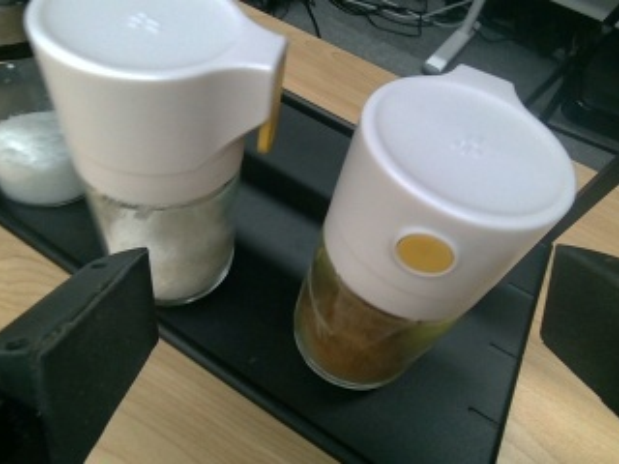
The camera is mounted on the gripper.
Does pixel <175, 238> or pixel <478, 314> sit farther from the camera? -> Pixel <478, 314>.
How far from the camera would you say pixel <397, 405> is, in metres? -> 0.190 m.
What's the camera's distance to pixel <99, 244>, in metres? -> 0.213 m.
From where this photo was taken, how far away is pixel <215, 20>, in metres? -> 0.129 m.
Of the two, pixel <244, 198> and pixel <169, 221>, which is closest to the camera? -> Pixel <169, 221>.
